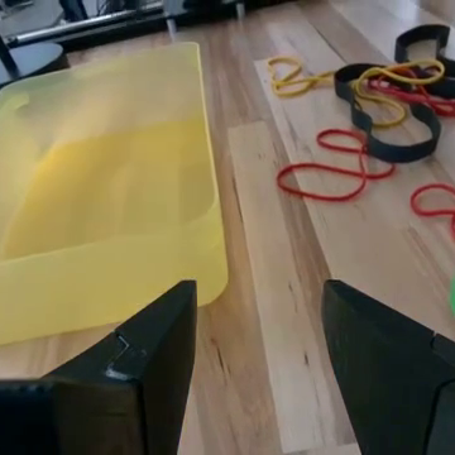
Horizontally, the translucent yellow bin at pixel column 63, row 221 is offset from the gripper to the left.
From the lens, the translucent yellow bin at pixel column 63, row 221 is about 31.3 cm away.
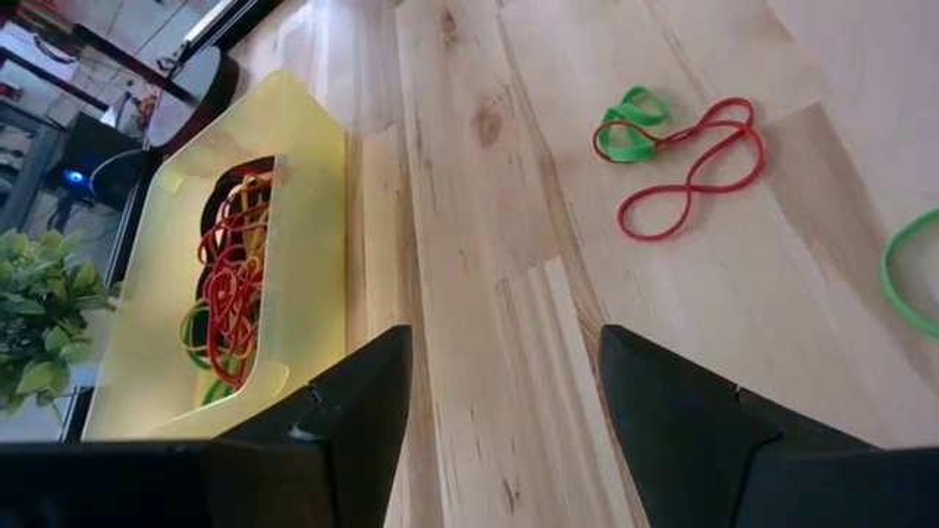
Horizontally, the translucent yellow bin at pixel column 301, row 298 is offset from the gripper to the left.
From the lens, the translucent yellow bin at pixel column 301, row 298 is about 27.4 cm away.
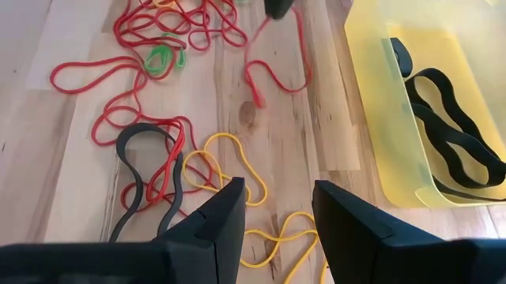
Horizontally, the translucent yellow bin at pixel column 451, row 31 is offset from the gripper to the right.
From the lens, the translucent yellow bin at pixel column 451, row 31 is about 34.6 cm away.
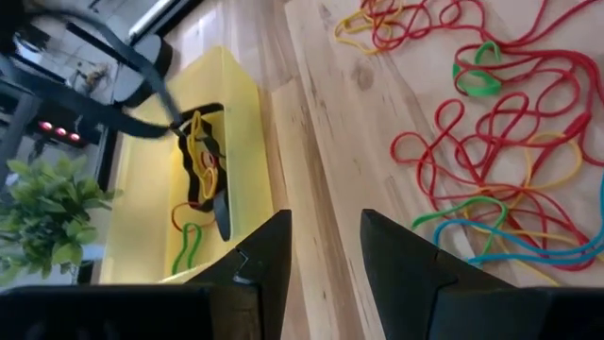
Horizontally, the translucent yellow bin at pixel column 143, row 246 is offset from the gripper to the left.
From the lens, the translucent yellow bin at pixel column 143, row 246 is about 35.7 cm away.
